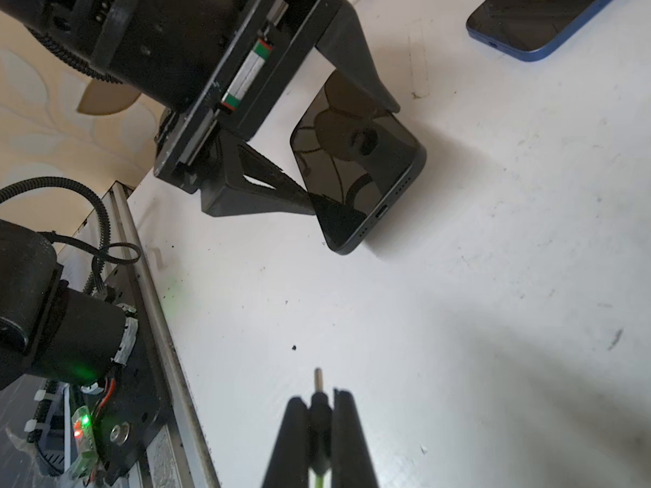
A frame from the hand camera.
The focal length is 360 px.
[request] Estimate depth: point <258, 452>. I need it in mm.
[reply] ~206 millimeters
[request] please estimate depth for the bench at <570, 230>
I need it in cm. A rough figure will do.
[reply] ~16 centimeters
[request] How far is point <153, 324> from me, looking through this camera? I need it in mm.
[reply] ~311 millimeters
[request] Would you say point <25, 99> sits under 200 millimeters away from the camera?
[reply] no
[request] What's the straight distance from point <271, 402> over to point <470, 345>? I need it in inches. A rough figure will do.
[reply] ~4 inches
